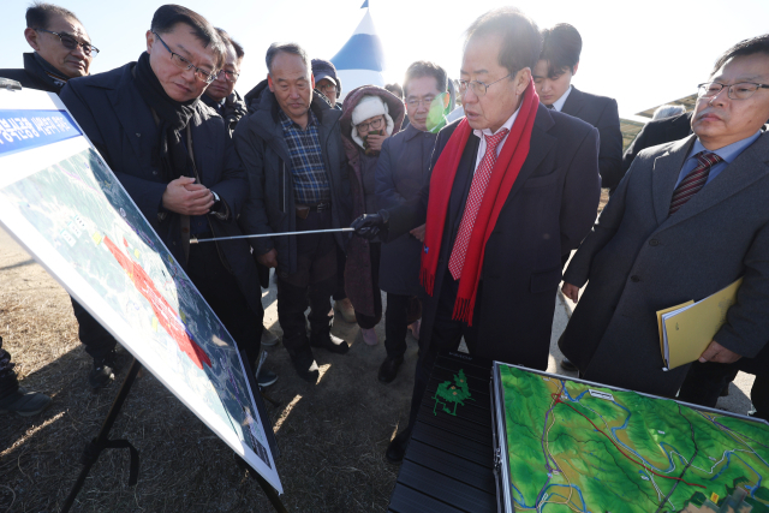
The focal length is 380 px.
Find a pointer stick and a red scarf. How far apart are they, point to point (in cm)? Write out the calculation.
Pointer stick: pixel (269, 234), depth ~ 125.0 cm
Red scarf: pixel (487, 206), depth ~ 109.3 cm
Gap in the image plane ~ 68.4 cm
Depth gap = 125.0 - 109.3 = 15.7 cm
Total distance = sqrt(gap in the image plane**2 + depth gap**2) = sqrt(68.4**2 + 15.7**2) = 70.2 cm
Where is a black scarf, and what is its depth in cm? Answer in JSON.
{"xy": [167, 121], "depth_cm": 117.0}
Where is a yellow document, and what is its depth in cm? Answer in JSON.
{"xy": [695, 326], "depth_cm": 104.4}
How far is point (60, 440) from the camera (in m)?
1.375
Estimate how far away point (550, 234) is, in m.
1.109
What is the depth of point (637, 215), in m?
1.130
